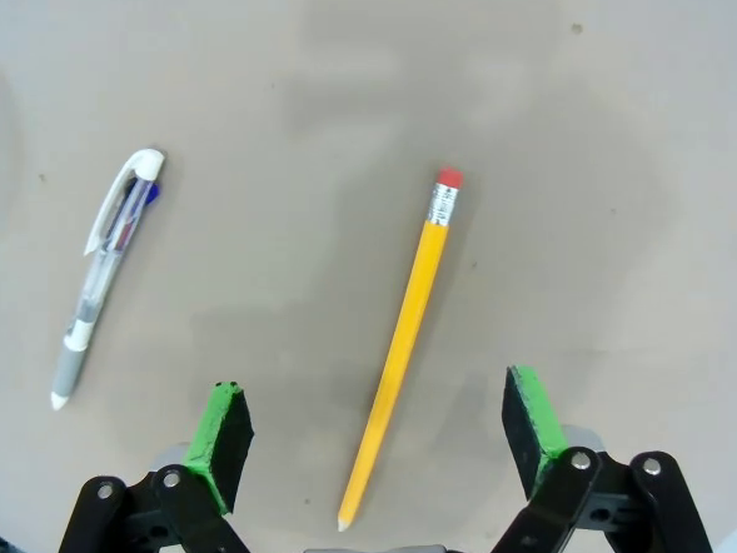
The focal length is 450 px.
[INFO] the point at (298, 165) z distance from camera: 13.9 cm
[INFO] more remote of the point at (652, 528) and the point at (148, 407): the point at (148, 407)
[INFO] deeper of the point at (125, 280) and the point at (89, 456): the point at (89, 456)
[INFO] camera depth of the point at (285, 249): 15.0 cm
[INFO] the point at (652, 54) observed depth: 11.6 cm
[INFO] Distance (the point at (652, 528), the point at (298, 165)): 13.7 cm
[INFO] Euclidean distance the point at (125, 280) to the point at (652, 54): 20.6 cm
